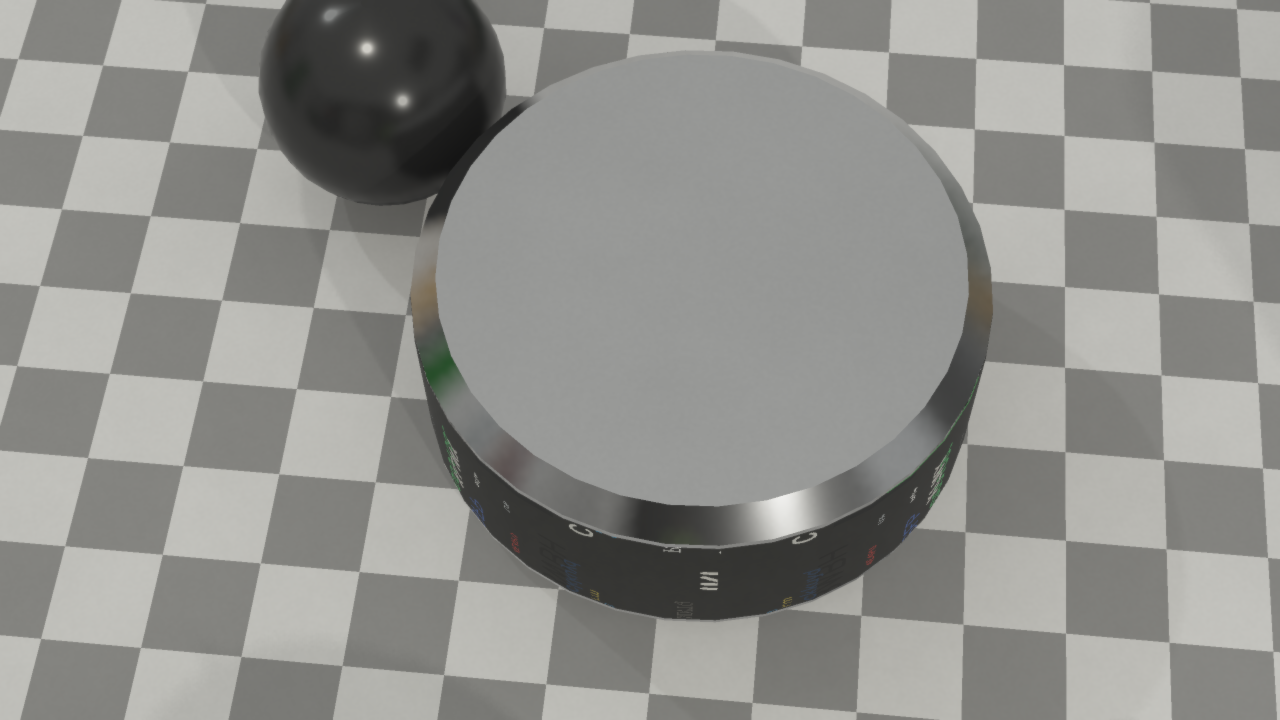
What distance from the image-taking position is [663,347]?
0.955ft

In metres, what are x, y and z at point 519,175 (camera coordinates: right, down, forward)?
(-0.018, -0.027, 0.306)

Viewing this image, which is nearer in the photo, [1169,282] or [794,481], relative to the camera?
[794,481]

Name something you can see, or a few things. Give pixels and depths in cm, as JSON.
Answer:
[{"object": "can", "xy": [700, 332], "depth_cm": 29.2}]

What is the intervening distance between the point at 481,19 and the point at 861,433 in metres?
0.095

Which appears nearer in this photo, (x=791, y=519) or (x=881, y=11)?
(x=791, y=519)

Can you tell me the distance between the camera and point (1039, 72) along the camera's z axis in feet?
1.175

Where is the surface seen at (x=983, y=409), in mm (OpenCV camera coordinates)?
(54, 8, 325)

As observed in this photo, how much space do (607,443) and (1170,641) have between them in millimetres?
91

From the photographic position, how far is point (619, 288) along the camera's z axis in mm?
296

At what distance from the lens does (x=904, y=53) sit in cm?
36.0

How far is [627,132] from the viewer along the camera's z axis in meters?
0.310

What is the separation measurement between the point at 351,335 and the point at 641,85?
2.49 inches

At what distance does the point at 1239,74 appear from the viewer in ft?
1.172

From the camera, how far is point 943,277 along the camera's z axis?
29.6 centimetres

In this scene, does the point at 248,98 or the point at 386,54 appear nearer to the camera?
the point at 386,54

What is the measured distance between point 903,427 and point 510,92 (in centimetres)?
10.9

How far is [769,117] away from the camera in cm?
31.1
